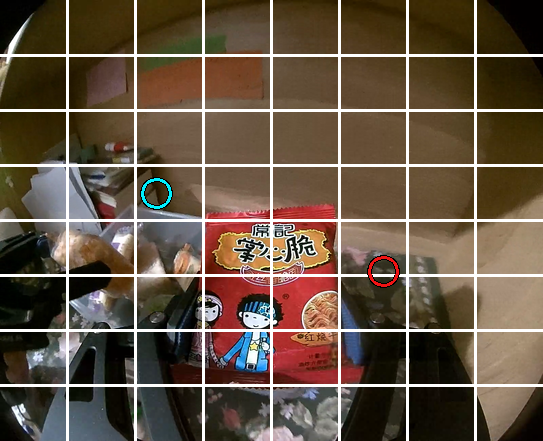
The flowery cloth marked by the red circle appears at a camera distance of 25.8 centimetres.
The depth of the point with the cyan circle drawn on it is 35.5 centimetres.
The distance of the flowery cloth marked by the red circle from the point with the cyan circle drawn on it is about 40.3 centimetres.
